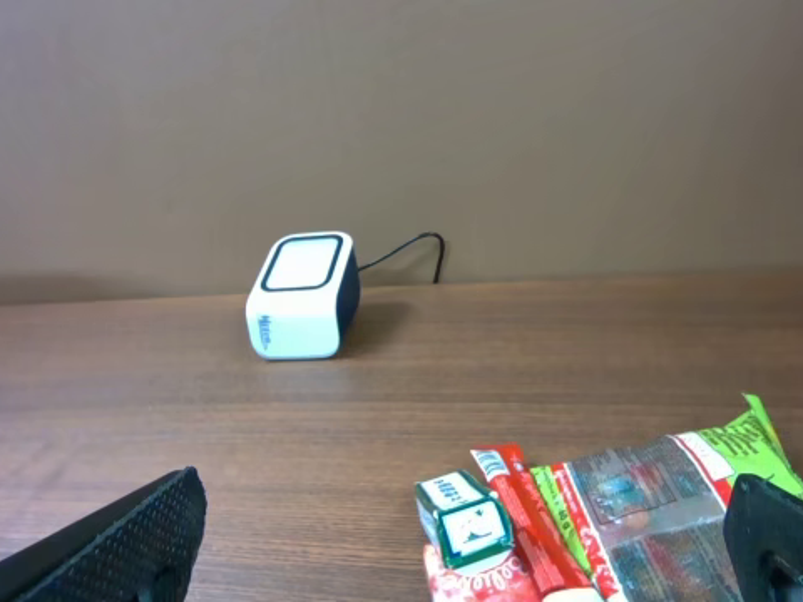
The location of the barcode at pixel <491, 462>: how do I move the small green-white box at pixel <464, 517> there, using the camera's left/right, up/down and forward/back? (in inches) right 0.6 / up 0.4 / forward 2.2
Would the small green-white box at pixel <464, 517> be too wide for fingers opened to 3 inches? No
